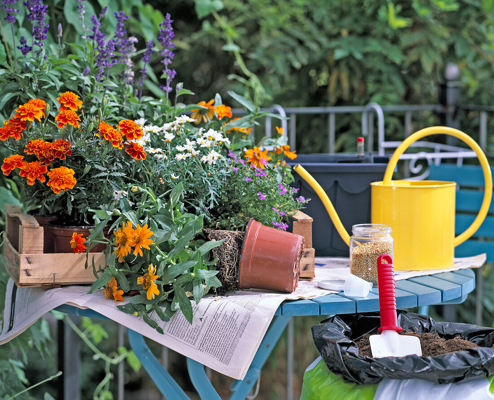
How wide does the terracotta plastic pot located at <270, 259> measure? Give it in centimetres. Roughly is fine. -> Around 12cm
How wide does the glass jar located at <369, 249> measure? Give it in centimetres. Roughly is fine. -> Around 8cm
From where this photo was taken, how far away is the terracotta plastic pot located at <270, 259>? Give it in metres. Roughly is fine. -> Around 1.19m
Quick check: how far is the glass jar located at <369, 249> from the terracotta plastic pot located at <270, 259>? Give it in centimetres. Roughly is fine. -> Around 19cm
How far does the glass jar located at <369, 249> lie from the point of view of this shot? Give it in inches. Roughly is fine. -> Around 50in
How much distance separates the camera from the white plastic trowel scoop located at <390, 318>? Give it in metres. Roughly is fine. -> Around 1.11m
